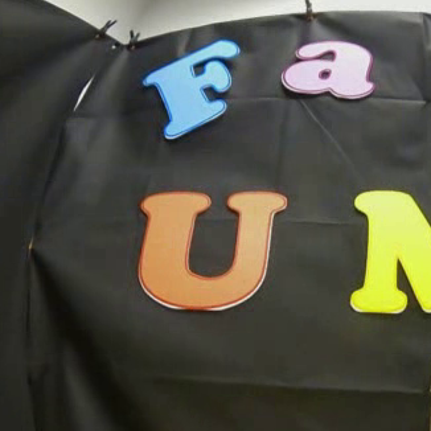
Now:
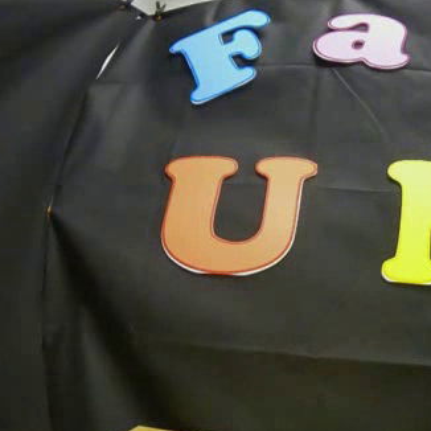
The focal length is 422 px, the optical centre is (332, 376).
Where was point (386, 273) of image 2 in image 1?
[355, 303]
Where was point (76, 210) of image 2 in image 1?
[56, 247]
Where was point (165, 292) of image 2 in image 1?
[145, 328]
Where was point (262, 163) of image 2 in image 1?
[233, 198]
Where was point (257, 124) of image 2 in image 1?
[228, 159]
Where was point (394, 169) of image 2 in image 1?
[361, 201]
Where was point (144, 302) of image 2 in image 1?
[125, 336]
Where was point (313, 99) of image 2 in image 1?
[282, 132]
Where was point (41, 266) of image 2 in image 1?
[25, 301]
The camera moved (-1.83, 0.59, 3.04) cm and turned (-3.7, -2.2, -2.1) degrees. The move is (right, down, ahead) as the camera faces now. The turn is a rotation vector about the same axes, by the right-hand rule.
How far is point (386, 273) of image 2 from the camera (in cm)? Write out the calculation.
Same point in image 1: (355, 303)
Lens distortion: too large to triangulate
Depth by eye ≈ 74.1 cm
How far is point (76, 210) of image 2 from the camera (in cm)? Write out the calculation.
Same point in image 1: (56, 247)
Lens distortion: too large to triangulate
Depth by eye ≈ 65.9 cm
